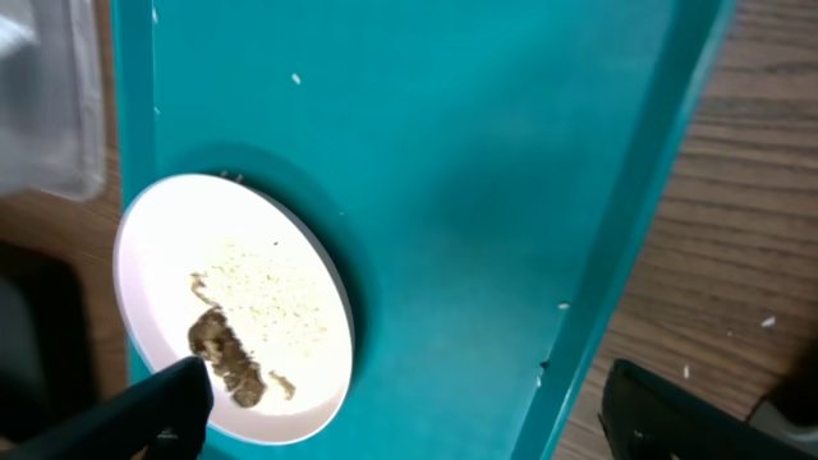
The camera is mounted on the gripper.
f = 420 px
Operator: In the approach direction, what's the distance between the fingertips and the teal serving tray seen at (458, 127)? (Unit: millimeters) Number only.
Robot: 132
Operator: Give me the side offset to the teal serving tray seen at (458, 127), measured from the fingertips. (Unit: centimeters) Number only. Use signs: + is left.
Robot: -2.5
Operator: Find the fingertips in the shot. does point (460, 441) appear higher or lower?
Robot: lower
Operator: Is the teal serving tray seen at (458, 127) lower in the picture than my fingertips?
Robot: no
